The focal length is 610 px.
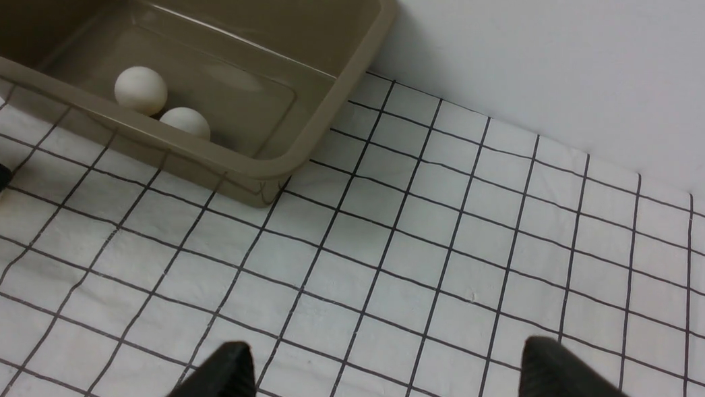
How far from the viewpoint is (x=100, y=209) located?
0.47 m

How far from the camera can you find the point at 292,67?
0.58 meters

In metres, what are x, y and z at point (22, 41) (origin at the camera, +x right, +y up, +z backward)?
(-0.272, 0.129, -0.521)

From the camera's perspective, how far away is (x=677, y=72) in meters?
0.47

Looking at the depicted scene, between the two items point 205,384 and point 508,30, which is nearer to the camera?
point 205,384

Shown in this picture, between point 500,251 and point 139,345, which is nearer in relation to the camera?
point 139,345

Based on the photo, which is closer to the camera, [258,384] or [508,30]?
[258,384]

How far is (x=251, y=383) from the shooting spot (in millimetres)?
111

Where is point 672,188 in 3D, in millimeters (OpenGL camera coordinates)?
(290, 9, -549)

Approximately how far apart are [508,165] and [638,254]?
0.13 m

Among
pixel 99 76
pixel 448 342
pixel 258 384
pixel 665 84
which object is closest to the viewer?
pixel 258 384

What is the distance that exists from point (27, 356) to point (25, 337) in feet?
0.04

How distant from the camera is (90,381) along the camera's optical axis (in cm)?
39.3

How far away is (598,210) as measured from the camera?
1.720 ft

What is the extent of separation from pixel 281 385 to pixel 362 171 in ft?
0.64

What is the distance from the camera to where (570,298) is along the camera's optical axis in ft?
1.54

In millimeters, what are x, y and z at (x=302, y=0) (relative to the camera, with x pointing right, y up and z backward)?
(-43, 171, -541)

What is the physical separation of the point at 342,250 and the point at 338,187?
6.1 centimetres

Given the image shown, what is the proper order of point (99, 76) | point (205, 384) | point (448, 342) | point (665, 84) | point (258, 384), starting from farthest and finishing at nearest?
point (99, 76), point (665, 84), point (448, 342), point (258, 384), point (205, 384)

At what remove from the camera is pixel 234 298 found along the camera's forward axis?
43.8 centimetres

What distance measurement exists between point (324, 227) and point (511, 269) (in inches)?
5.99

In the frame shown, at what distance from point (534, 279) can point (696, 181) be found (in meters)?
0.19

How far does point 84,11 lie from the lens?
0.57 meters
